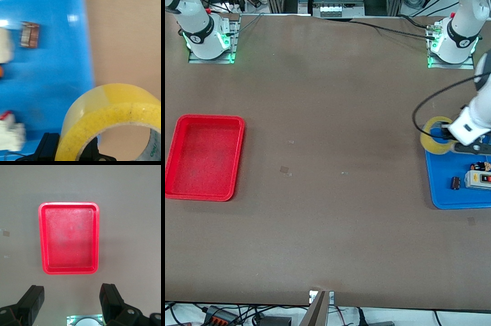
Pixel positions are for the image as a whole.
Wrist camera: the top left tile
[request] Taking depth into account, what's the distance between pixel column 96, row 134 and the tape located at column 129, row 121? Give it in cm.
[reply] About 2.3 cm.
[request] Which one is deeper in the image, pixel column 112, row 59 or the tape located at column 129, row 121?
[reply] Pixel column 112, row 59.
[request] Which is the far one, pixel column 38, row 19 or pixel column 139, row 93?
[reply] Pixel column 38, row 19.
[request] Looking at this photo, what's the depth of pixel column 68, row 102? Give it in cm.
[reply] About 33.4 cm.
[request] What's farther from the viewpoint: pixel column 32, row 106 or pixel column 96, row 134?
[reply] Pixel column 32, row 106.
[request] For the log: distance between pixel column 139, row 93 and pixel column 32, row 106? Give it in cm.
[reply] About 26.2 cm.
